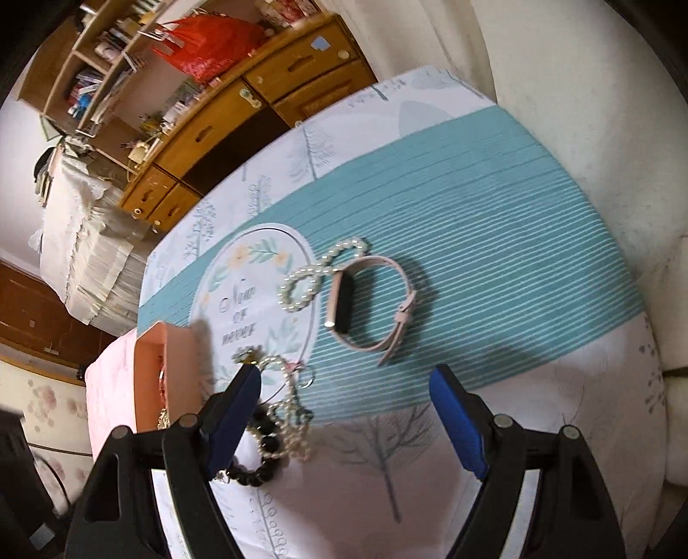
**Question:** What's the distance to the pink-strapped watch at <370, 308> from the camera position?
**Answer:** Roughly 19 centimeters.

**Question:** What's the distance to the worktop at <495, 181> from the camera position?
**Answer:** Roughly 17 centimeters.

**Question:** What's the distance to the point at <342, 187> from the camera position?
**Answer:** Roughly 24 centimeters.

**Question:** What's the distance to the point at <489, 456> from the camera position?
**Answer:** Roughly 6 centimeters.

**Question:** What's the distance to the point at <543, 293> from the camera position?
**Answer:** Roughly 13 centimeters.

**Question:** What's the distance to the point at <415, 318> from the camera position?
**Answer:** Roughly 17 centimeters.

